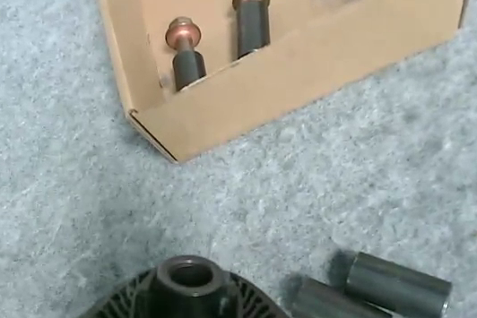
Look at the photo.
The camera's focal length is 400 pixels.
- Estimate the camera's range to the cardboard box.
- The camera is 6.6 inches from the cardboard box.
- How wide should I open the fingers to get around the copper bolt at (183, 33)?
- Best guess: 0.8 inches.
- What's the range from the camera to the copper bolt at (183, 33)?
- I'd say 9.0 inches.
